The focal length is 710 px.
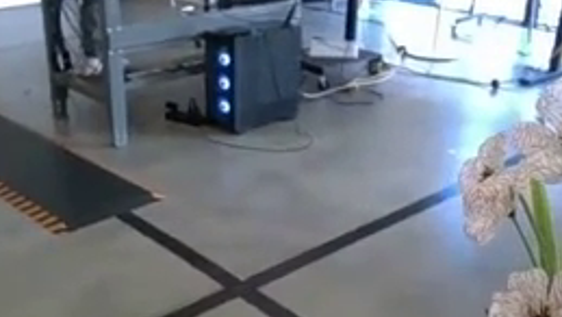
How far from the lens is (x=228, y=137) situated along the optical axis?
3.459 metres

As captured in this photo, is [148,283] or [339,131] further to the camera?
[339,131]

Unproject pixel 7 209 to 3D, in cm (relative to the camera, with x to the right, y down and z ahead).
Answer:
(-107.2, 19.9, 269.0)

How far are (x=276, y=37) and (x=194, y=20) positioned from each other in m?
0.423

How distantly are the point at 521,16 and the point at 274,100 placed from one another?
90.15 inches

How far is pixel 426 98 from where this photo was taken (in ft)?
13.477

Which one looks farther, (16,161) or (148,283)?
(16,161)

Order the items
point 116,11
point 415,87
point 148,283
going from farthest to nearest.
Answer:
point 415,87
point 116,11
point 148,283

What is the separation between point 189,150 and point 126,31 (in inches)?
23.51

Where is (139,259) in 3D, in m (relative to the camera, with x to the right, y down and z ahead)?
(-0.489, 0.349, 2.386)

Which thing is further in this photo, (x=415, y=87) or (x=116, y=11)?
(x=415, y=87)

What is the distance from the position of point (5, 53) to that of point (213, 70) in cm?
194.2

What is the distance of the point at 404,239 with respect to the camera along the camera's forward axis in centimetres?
257.8

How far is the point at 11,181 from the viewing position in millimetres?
2917

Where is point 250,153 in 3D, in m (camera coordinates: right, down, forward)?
(-0.146, -0.018, 3.295)

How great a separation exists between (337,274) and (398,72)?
2499mm

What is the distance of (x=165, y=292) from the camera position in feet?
7.230

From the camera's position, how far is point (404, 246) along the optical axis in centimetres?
254.3

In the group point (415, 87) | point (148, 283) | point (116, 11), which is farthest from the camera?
point (415, 87)

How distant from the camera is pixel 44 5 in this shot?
11.242ft

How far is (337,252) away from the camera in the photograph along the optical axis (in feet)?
8.109

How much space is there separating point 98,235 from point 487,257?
1.392 m

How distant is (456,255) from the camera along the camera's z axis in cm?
249.2
